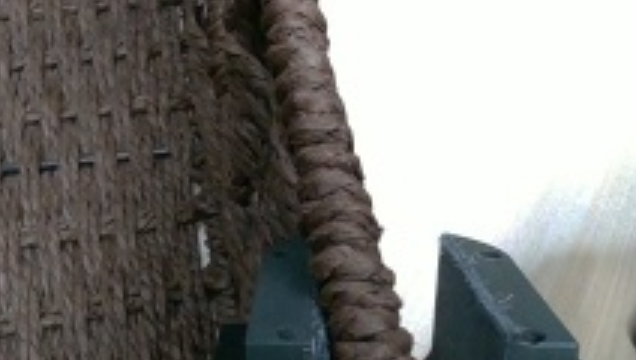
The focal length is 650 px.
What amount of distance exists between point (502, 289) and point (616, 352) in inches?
5.74

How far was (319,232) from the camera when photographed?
89 millimetres

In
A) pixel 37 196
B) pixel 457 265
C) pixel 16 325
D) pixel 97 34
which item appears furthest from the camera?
pixel 97 34

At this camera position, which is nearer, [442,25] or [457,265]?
[457,265]

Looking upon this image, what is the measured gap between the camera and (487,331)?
81 millimetres

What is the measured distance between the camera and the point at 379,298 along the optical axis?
0.084 meters

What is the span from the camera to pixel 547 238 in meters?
0.229

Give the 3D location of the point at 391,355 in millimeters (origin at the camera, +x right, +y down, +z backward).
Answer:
(9, 22, -80)

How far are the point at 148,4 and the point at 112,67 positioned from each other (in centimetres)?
3.3

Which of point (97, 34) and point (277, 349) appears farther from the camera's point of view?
point (97, 34)

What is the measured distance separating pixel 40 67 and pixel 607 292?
21.5cm

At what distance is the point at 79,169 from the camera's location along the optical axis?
0.221 m

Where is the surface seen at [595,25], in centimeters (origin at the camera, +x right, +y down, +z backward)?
(12.3, -6.8, -29.5)

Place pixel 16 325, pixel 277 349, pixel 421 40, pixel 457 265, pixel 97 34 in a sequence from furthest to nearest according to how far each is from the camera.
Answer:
pixel 421 40
pixel 97 34
pixel 16 325
pixel 457 265
pixel 277 349

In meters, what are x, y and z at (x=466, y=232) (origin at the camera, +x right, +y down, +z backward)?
(0.052, 0.019, -0.227)

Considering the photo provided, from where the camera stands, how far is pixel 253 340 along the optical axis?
0.074 m

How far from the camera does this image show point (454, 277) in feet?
0.316

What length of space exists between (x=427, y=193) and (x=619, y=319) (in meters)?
0.078

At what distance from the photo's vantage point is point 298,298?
0.278 ft

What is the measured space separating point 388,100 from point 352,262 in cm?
17.6

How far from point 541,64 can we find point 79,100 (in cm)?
18.4

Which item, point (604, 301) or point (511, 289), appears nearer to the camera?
point (511, 289)

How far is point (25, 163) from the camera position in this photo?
219 millimetres
